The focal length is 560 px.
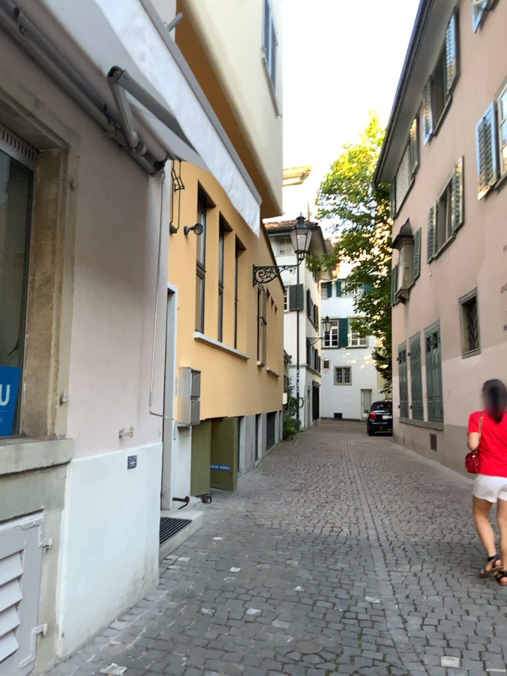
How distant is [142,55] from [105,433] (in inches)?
86.9

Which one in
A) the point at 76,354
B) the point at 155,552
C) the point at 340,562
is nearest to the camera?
the point at 76,354

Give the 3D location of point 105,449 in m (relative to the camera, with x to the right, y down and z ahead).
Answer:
(-0.86, 0.69, 3.29)

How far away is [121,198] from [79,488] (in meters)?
1.80

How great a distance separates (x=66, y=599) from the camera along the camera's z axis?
2.82 m

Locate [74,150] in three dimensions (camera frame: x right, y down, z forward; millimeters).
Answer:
(-958, -967, 3004)

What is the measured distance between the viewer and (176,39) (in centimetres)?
212

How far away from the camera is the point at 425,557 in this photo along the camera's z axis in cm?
492

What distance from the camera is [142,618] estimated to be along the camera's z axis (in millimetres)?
3336

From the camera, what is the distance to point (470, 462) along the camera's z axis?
4254 mm

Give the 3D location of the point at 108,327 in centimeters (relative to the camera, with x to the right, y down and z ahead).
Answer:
(-86, -2, 334)

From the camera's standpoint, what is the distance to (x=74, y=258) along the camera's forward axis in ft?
9.71

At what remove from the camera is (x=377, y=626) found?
349 centimetres

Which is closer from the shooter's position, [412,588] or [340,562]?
[412,588]

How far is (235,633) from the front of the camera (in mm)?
3252

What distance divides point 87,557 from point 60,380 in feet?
3.27

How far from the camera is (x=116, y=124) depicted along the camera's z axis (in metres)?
3.31

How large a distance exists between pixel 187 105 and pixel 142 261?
68.6 inches

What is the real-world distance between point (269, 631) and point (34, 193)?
9.32ft

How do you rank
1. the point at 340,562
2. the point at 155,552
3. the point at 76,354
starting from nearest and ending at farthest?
the point at 76,354
the point at 155,552
the point at 340,562

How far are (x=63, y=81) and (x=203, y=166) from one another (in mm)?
961
